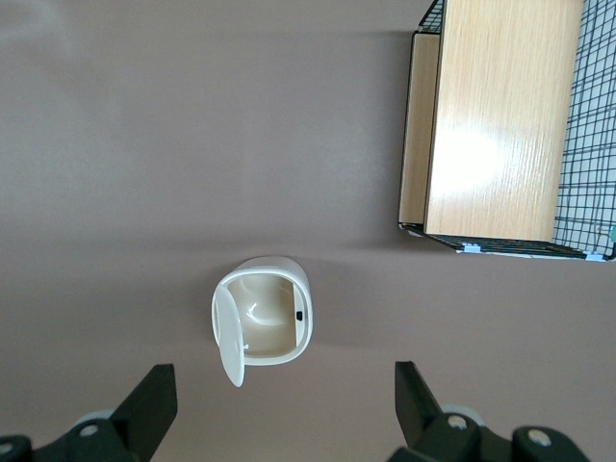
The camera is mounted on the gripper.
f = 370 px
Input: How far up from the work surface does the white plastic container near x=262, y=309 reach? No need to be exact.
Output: about 23 cm
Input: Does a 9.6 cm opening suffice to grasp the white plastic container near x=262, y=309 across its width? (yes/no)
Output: no
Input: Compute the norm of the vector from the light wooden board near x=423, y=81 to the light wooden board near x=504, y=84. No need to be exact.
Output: about 16 cm
